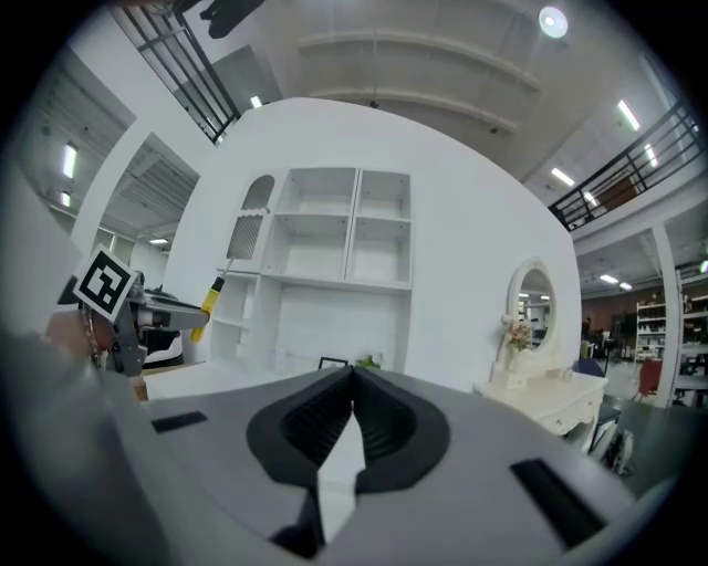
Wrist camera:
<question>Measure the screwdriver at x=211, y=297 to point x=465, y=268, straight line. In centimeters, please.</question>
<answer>115.0 cm</answer>
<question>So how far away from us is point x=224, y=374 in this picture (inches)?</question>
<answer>23.8 in</answer>
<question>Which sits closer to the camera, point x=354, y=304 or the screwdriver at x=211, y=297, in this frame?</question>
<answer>the screwdriver at x=211, y=297</answer>
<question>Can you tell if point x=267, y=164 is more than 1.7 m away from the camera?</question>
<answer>no</answer>
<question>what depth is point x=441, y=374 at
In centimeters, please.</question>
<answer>82.6 cm</answer>
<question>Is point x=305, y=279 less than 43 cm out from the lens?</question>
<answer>no</answer>
